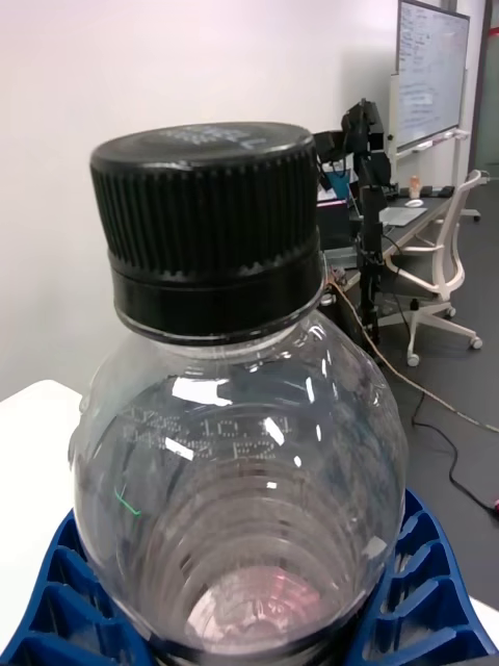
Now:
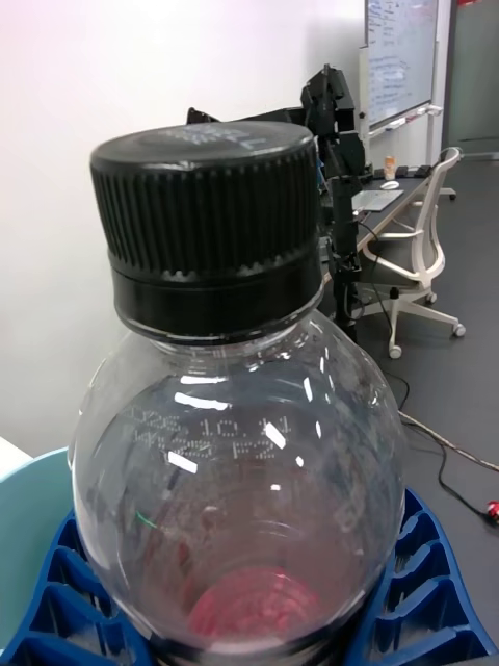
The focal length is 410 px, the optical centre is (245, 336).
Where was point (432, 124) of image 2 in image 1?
[459, 147]
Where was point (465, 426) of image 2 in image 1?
[477, 429]
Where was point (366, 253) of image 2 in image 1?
[388, 264]
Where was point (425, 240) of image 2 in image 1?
[446, 255]
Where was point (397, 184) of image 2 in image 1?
[421, 203]
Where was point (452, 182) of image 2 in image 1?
[476, 204]
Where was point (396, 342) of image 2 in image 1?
[414, 351]
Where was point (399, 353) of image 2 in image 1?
[417, 361]
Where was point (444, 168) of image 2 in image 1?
[466, 188]
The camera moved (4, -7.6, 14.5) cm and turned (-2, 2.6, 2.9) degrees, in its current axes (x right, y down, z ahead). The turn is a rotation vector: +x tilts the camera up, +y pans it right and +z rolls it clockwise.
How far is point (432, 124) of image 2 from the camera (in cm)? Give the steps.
In image 1: (459, 147)
Lens distortion: small
With the camera's turn undone = (459, 147) rotated by (2, -2.6, -2.9) degrees = (429, 124)
Parallax in x = 429 - 432 = -3 px, too small to triangulate
Depth ≈ 405.8 cm
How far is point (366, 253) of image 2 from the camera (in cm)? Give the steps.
In image 1: (388, 264)
Lens distortion: small
With the camera's turn undone = (388, 264) rotated by (2, -2.6, -2.9) degrees = (364, 244)
Parallax in y = 244 - 253 = -9 px, too small to triangulate
Depth ≈ 204.4 cm
